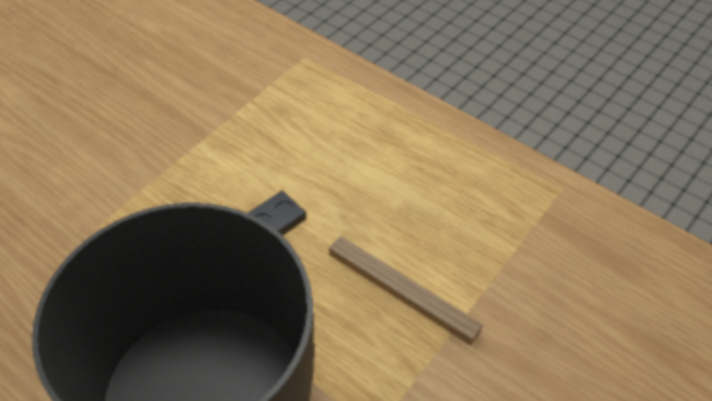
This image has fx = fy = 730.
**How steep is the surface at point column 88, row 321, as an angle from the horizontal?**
87 deg

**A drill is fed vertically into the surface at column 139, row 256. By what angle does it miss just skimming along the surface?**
1 deg

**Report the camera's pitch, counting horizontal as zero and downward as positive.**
50 deg

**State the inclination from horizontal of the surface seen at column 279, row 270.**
89 deg

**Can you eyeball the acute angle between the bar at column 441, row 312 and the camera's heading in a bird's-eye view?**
53 deg

